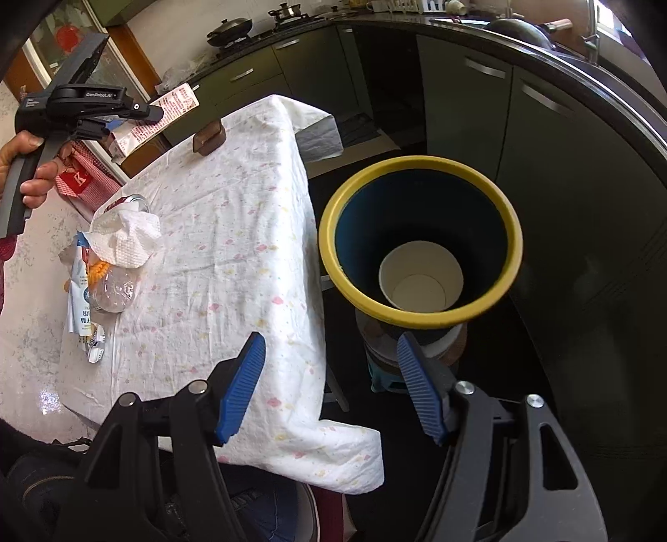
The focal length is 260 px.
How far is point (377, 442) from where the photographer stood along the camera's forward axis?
9.48 inches

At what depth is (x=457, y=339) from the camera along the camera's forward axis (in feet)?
1.573

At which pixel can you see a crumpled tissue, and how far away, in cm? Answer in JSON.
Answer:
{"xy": [125, 238], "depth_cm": 24.2}

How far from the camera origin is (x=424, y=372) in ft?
0.277

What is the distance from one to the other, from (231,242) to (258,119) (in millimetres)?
276

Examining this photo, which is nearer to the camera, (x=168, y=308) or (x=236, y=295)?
(x=236, y=295)

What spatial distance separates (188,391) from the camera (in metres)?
0.070

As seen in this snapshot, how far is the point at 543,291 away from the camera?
51.4 cm

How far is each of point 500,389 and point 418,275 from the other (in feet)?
1.988

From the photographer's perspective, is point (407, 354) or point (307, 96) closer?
point (407, 354)

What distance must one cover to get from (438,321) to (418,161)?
220mm

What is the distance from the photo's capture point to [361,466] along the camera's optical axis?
21.5cm

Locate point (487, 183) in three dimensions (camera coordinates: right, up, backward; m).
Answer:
(0.196, 0.113, -0.263)

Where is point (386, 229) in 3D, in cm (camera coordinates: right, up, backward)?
(8.7, 6.9, -39.2)

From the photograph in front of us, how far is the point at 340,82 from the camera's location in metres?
1.315

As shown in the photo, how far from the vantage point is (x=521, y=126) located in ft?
1.215

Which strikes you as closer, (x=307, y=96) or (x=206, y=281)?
(x=206, y=281)

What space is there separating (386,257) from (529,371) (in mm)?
713

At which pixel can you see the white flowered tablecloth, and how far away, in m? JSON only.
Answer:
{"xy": [234, 259], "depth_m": 0.251}

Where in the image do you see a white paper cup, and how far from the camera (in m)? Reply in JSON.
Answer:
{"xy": [421, 282], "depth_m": 0.403}

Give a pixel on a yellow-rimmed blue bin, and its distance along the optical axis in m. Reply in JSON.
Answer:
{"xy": [421, 244], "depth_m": 0.404}

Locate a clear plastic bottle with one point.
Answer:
[113, 288]
